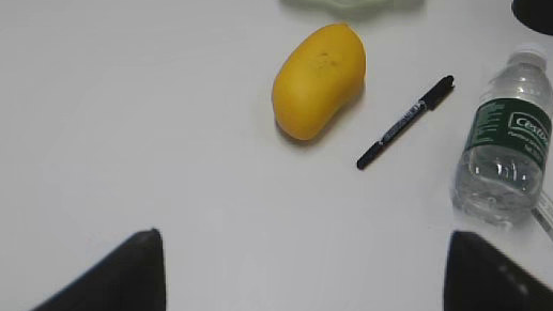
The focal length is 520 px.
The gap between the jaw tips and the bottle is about 11.7 in.
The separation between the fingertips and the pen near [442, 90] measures 15.6 in.
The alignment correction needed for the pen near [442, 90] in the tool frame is 5.3 in to the right and 2.6 in down.
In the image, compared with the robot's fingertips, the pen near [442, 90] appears higher.
